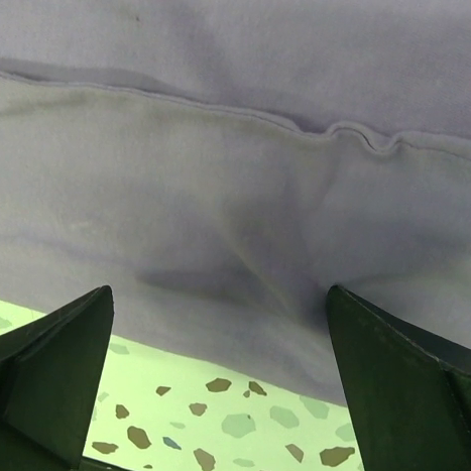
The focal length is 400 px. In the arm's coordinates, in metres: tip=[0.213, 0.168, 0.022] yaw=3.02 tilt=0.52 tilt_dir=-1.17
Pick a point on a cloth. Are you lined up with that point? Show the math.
Cloth: pixel (220, 217)
Going straight down, the gripper lands at: (229, 277)
Offset right in the image ≈ -0.003 m
Offset up in the image ≈ 0.026 m
Image right, in the arm's axes = (cos(yaw), sin(yaw)) = (cos(3.02), sin(3.02)) = (-0.993, 0.121)
Image up, in the arm's axes = (-sin(yaw), cos(yaw)) = (-0.121, -0.993)
Move = offset right × image right + offset up × image up = -0.003 × (-0.993, 0.121) + 0.026 × (-0.121, -0.993) = (0.000, -0.026) m
Goal = tip + move = (0.213, 0.168) + (0.000, -0.026) = (0.213, 0.142) m
Distance to move = √(0.000² + (-0.026)²) = 0.026 m
Lined up (within 0.02 m)? 0.026 ≥ 0.02, so no
